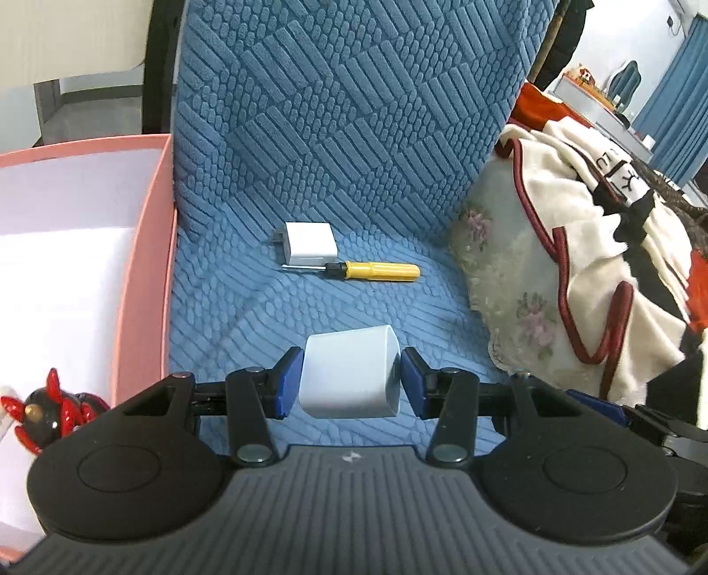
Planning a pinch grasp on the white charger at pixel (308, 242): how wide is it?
59 mm
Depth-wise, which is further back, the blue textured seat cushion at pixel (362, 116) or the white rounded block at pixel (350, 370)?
the blue textured seat cushion
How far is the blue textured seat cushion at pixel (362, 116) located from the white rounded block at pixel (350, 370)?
286 mm
